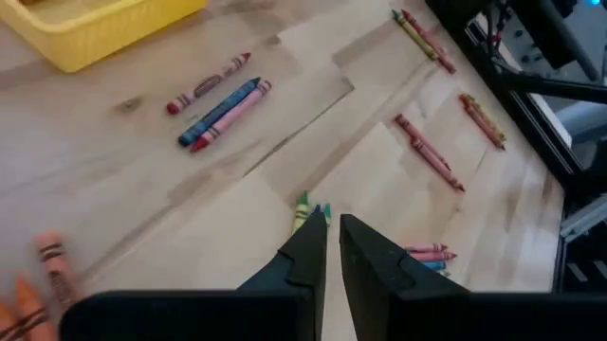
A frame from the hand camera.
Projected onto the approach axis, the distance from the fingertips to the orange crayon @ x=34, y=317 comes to 13 millimeters.
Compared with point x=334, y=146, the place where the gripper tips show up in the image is lower.
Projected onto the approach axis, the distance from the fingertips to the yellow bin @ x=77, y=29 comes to 68 millimeters.
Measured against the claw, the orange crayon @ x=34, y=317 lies left.
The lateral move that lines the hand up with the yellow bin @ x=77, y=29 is 124 millimeters left.
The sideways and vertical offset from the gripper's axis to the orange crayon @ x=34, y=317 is 137 millimeters left and 57 millimeters down.
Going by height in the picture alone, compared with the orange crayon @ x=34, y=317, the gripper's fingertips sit higher.
